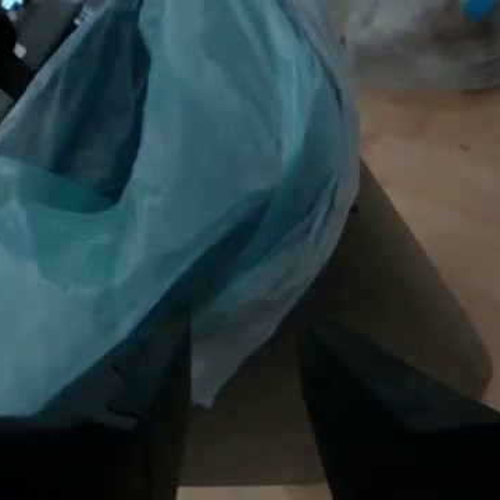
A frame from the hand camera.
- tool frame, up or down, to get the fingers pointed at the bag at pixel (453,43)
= up
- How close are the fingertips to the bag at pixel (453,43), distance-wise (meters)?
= 0.407
